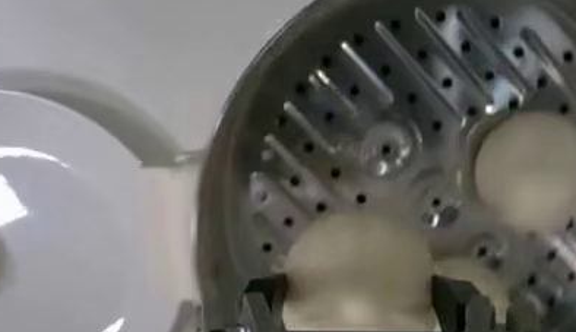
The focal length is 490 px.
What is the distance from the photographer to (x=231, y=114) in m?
0.248

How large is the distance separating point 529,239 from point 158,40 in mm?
344

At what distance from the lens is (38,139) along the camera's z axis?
448 mm

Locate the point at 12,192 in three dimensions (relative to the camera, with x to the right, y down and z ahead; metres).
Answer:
(-0.249, 0.024, 0.466)

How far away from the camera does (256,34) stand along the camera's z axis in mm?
436

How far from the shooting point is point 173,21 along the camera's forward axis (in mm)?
434

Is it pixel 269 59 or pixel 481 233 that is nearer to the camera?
pixel 269 59

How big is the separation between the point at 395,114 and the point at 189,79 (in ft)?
0.706

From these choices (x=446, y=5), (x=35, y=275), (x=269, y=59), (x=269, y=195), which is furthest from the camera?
(x=35, y=275)

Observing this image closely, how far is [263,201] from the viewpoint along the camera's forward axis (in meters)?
0.319

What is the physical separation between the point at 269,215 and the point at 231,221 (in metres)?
0.025

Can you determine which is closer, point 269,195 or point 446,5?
point 446,5

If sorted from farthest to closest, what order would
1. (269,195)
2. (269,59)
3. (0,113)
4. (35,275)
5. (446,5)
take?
(35,275), (0,113), (269,195), (446,5), (269,59)

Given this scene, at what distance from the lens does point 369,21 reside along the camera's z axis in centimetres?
28.7

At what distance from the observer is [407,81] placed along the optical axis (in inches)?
11.69

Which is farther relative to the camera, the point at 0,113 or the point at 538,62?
the point at 0,113

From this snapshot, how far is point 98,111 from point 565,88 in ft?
1.246

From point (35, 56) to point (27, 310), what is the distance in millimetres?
244

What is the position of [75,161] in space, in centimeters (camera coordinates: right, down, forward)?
(-18.9, -0.4, 45.4)

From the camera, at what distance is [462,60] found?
11.59 inches

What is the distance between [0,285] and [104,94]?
0.703ft

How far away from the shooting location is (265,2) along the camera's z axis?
0.430m

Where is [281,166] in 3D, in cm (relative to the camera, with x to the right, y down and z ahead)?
(-0.3, 0.0, 31.3)
